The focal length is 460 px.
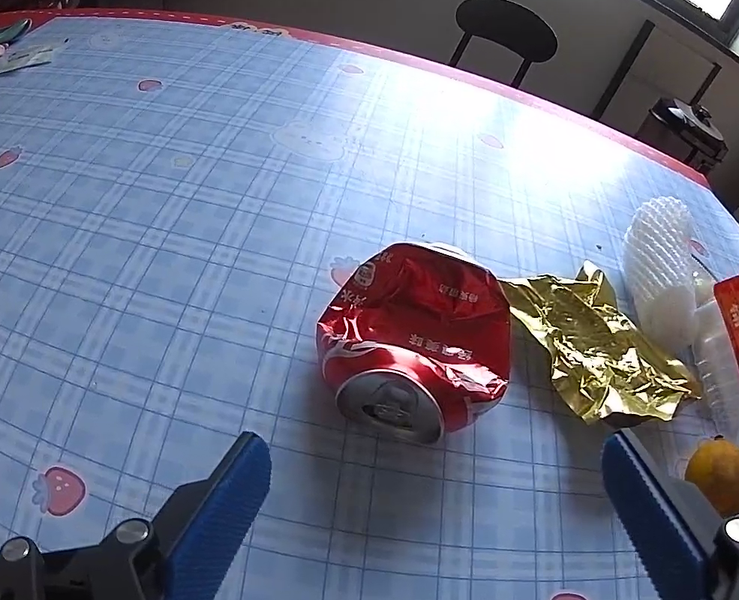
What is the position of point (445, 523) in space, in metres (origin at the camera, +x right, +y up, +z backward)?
(0.034, -0.107, -0.200)

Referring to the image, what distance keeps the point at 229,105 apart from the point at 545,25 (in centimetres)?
81.1

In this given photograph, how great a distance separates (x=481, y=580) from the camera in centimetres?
18.4

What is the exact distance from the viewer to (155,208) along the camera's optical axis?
289mm

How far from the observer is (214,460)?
199mm

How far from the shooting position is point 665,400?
0.797 ft

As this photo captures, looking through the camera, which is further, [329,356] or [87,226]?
[87,226]

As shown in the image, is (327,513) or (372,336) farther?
(372,336)

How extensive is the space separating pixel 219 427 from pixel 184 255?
0.376 ft

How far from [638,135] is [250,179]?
4.288 feet

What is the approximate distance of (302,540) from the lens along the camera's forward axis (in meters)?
0.184

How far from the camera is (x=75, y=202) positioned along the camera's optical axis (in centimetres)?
27.7

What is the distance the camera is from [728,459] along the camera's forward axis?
19.9 centimetres

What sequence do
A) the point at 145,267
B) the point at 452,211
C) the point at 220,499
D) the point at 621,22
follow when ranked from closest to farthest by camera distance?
the point at 220,499, the point at 145,267, the point at 452,211, the point at 621,22

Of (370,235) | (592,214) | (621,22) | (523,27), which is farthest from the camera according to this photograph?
(621,22)

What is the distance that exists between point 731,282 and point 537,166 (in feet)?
0.790

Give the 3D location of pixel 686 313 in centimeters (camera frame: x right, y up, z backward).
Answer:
(21.7, -0.8, -26.4)

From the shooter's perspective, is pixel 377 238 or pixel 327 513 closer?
pixel 327 513

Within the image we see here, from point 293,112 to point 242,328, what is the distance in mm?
239

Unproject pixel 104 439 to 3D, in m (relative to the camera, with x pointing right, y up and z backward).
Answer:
(-0.131, -0.065, -0.191)

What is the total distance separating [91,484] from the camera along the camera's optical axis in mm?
176

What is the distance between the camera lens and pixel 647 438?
251mm

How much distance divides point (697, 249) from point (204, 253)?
1.610 feet
